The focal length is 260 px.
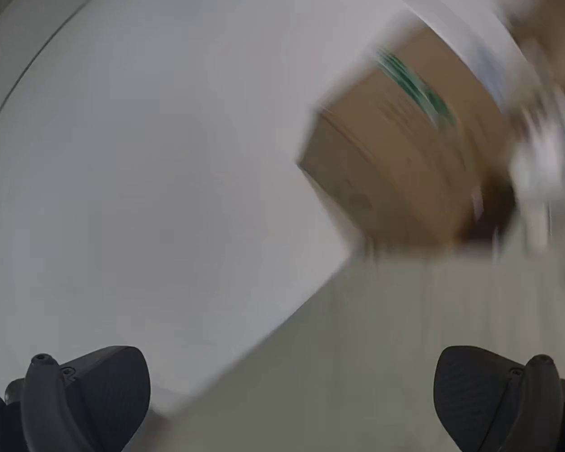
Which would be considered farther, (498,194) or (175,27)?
(175,27)

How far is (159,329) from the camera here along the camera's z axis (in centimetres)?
117.2

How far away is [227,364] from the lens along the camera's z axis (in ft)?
3.885

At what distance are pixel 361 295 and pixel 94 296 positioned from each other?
4.507 feet

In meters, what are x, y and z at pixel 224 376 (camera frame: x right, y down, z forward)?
(-0.291, 0.738, 1.101)

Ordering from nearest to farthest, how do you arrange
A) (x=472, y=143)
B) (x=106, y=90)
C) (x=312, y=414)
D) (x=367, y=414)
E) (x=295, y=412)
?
(x=367, y=414), (x=312, y=414), (x=295, y=412), (x=472, y=143), (x=106, y=90)

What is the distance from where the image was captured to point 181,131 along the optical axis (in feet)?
3.857

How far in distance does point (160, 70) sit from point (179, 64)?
115 millimetres

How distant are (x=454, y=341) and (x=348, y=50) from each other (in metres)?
1.469

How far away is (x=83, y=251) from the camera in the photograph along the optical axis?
1153 millimetres

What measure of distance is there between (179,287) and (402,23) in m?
2.081

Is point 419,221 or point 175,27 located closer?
point 419,221

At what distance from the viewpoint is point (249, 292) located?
3.918 ft

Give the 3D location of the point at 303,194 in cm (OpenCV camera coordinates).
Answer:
(9.8, -15.1, 120.5)

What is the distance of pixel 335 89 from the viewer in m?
1.204

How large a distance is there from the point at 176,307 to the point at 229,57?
1342 mm

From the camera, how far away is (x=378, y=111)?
58.4 centimetres

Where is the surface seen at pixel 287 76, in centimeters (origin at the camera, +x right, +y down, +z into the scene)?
(2.2, -77.7, 119.2)

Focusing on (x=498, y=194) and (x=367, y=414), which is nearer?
(x=367, y=414)

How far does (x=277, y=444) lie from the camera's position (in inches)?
17.70

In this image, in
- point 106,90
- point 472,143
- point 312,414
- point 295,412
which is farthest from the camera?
point 106,90

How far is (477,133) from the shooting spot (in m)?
0.589

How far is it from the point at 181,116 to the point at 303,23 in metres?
0.885
